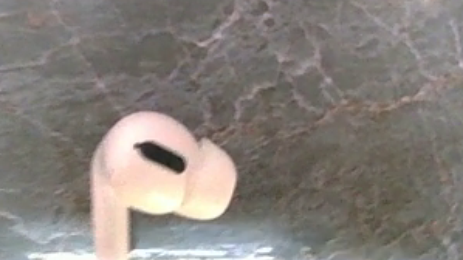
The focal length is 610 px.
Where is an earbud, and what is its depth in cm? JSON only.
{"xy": [155, 184], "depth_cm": 10.4}
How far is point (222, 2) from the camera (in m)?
0.10
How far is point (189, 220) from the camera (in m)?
0.11
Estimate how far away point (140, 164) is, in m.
0.10
